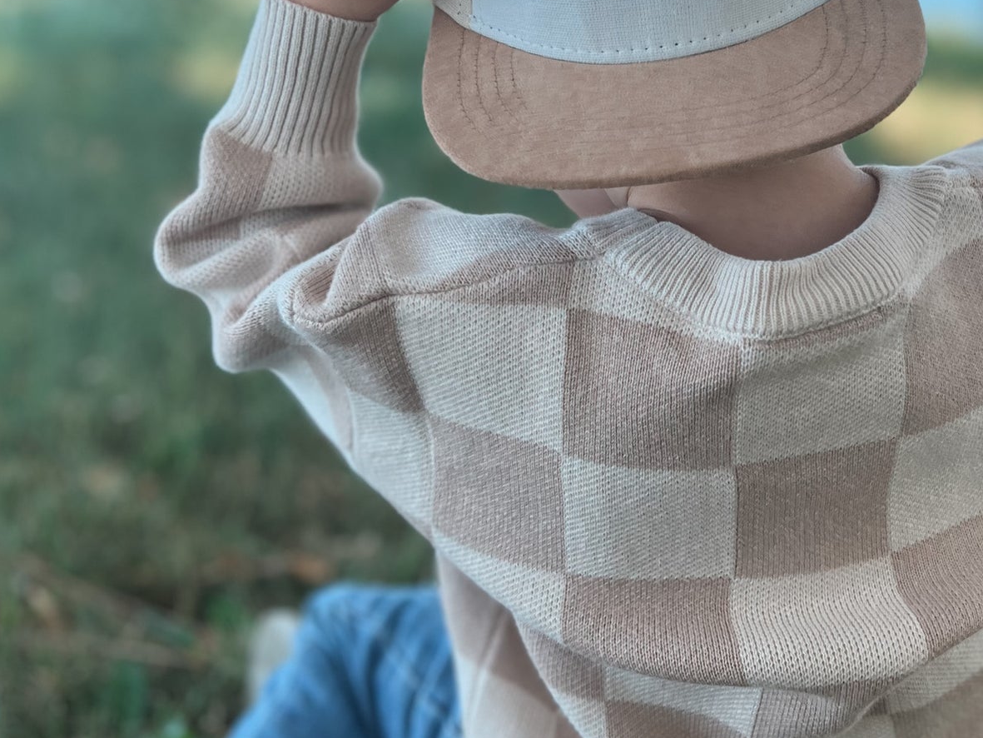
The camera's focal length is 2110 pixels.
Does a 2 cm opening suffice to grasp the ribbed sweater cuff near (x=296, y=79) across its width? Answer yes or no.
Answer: No.
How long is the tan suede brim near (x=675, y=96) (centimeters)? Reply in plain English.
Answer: The real-world length of the tan suede brim near (x=675, y=96) comes to approximately 16.0 cm.
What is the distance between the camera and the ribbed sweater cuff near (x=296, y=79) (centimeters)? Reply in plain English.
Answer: The camera sees the ribbed sweater cuff near (x=296, y=79) at a depth of 74.7 cm.
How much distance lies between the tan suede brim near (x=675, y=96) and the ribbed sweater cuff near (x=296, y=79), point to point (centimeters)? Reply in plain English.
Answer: In the real scene, the tan suede brim near (x=675, y=96) and the ribbed sweater cuff near (x=296, y=79) are separated by 14.7 cm, point to point.
